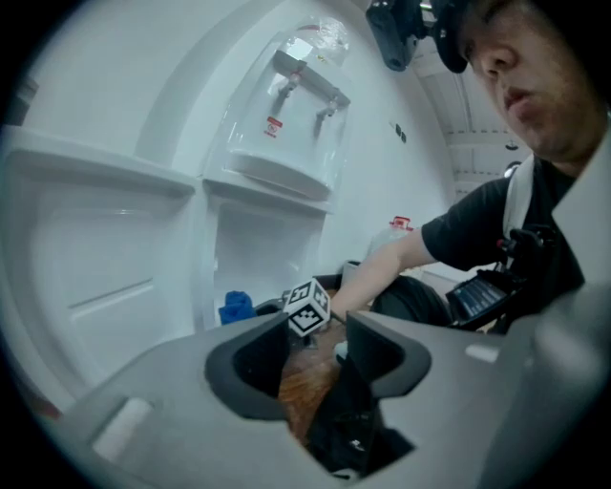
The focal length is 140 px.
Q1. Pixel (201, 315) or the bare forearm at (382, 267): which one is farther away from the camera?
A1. bare forearm at (382, 267)

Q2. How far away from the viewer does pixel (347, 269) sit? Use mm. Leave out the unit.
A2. 777

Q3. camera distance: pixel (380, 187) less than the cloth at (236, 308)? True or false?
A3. false

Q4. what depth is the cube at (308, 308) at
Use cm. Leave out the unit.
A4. 23.9

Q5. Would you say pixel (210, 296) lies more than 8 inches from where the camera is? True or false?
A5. true

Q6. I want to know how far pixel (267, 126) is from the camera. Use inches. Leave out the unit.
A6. 9.6

